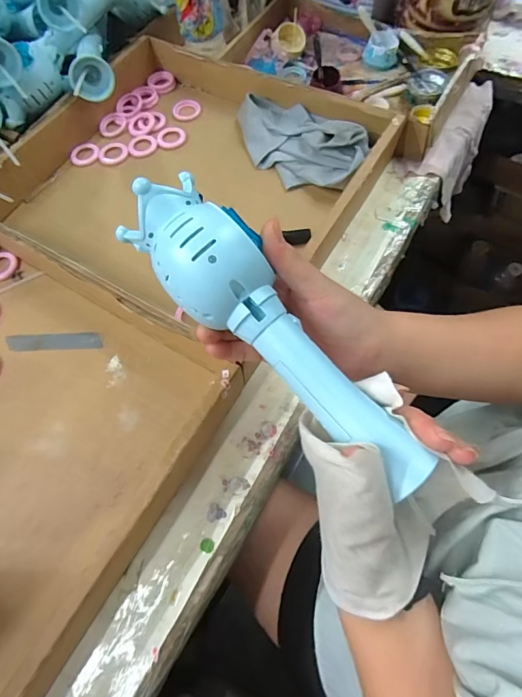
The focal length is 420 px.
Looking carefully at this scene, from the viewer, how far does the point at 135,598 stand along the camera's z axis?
1.076 ft

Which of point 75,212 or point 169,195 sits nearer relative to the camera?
point 169,195

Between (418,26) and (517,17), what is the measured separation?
0.17 meters

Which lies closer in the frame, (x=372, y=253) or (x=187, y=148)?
(x=372, y=253)

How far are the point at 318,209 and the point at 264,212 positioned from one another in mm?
62

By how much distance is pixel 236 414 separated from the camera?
15.00 inches

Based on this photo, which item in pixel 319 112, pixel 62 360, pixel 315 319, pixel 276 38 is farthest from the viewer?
pixel 276 38

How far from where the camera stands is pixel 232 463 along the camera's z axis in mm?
364

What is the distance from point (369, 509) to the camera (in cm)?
21.9

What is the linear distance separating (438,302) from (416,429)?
0.80 meters

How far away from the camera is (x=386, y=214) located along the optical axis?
0.47 m

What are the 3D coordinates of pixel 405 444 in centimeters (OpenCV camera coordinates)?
(7.9, 5.2, 23.6)

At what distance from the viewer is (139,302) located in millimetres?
368

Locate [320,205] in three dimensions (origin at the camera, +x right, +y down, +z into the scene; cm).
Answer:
(6.8, -16.5, 46.9)

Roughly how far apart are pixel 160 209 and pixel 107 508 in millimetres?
247

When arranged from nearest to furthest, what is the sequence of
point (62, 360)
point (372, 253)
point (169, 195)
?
point (169, 195), point (62, 360), point (372, 253)

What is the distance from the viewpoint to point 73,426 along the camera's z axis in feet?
1.24

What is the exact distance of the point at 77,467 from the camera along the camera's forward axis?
36.7 centimetres

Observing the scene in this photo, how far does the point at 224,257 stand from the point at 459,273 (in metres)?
0.85

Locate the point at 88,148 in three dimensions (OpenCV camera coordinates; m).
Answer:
(-0.224, -0.260, 0.518)

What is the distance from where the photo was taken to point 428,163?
48.9cm

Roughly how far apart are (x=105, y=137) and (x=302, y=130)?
259mm
